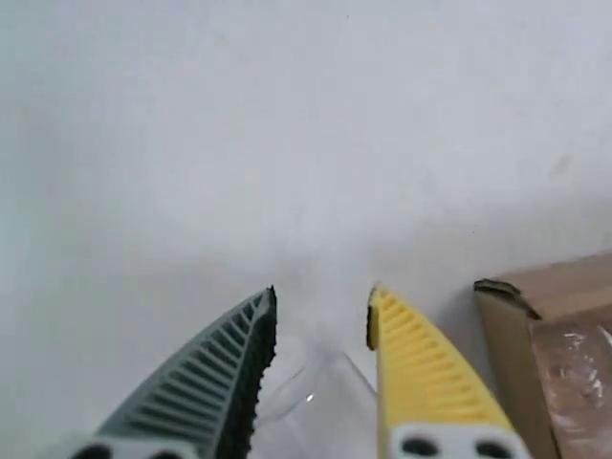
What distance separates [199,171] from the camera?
0.179 metres

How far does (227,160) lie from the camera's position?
0.583 feet

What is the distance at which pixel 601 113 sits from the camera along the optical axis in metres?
0.163

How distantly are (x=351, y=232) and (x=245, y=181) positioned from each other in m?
0.048

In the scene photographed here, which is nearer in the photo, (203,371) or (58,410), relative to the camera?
(203,371)

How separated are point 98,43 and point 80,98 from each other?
2.5 centimetres

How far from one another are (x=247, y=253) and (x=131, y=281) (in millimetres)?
50

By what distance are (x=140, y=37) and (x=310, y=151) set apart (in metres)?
0.088

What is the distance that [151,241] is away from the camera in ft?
0.588

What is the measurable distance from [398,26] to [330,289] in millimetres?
108

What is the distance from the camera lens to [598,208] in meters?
0.162

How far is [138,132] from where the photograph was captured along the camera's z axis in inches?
7.16

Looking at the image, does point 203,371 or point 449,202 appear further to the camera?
point 449,202

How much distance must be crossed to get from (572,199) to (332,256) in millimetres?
93

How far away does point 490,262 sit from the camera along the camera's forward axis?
0.165m

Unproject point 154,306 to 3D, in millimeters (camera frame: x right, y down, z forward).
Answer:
(-63, 31, 178)

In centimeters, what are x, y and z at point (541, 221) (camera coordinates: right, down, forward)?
(8.9, -0.4, 16.4)

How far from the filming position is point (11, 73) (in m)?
0.188

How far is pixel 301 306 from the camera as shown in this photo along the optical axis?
0.563ft

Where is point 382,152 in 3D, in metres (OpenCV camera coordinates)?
(0.030, -0.031, 0.171)
